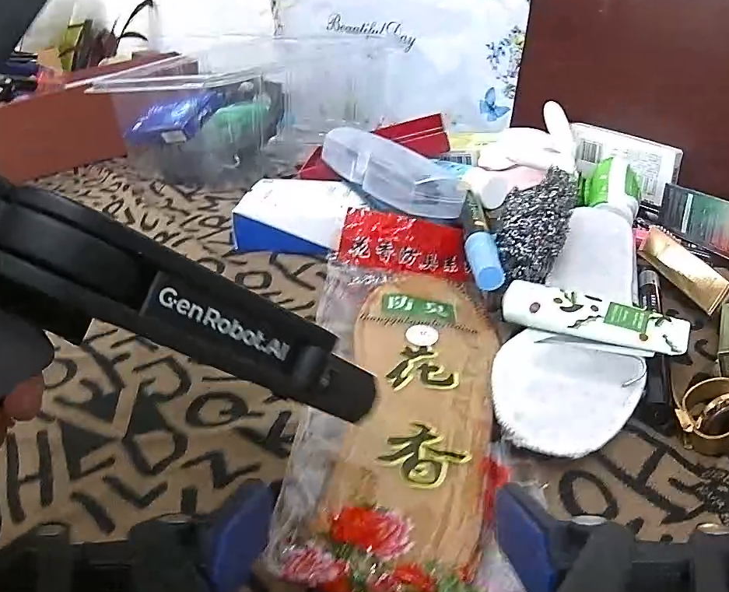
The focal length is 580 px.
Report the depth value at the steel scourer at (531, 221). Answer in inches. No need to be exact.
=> 13
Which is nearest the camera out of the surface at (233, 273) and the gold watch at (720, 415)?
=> gold watch at (720, 415)
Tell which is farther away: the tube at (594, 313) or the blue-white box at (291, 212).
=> blue-white box
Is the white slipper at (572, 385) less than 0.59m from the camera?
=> Yes.
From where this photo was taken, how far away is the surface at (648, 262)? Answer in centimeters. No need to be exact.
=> 35
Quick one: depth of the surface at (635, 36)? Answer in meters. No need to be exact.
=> 0.43
